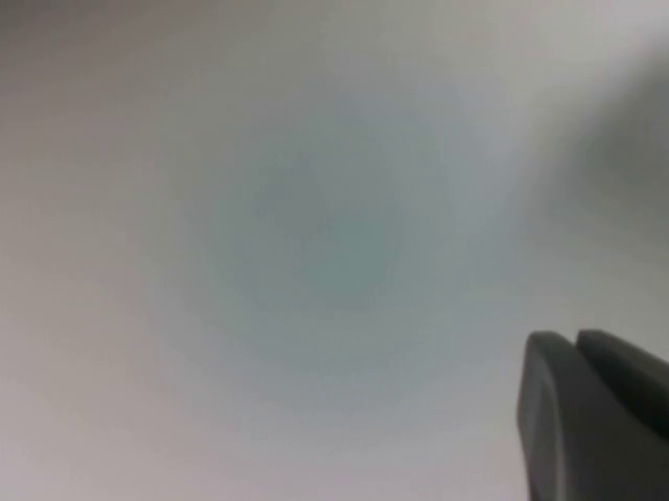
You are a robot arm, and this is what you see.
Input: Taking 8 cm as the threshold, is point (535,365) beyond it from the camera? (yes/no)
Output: yes
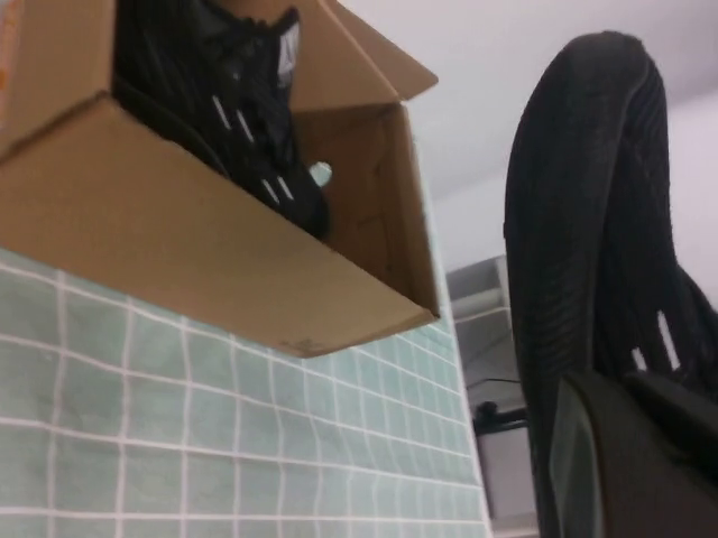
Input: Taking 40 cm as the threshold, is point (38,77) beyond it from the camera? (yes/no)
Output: no
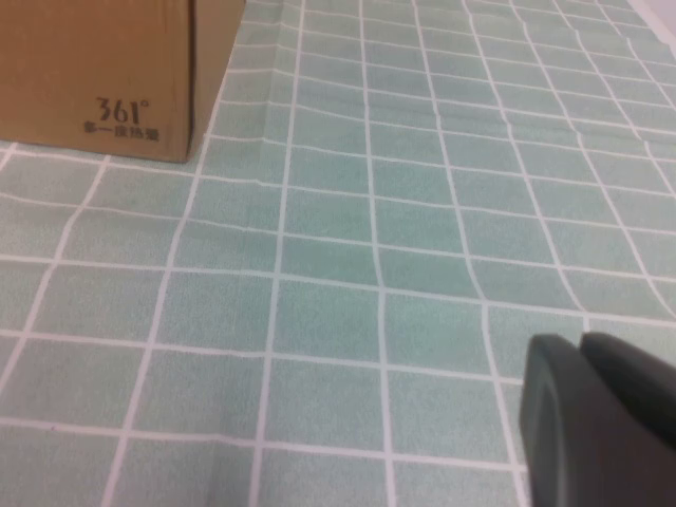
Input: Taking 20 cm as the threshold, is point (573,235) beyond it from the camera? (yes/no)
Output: yes
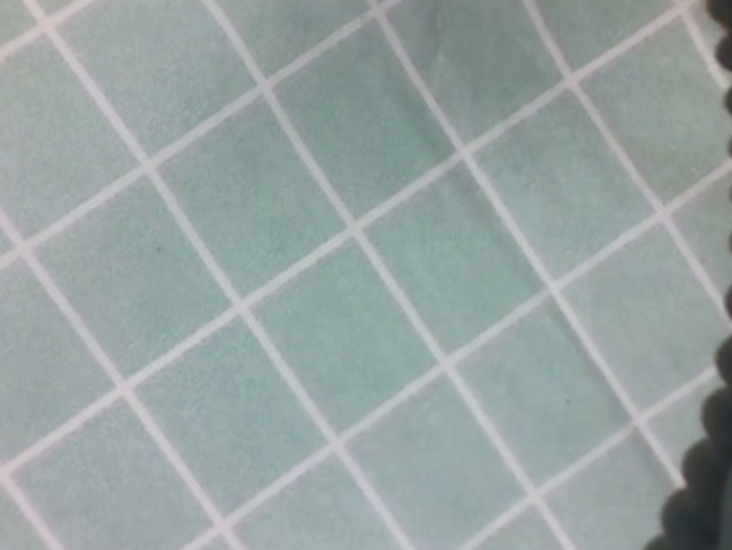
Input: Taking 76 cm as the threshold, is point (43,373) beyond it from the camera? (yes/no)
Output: no
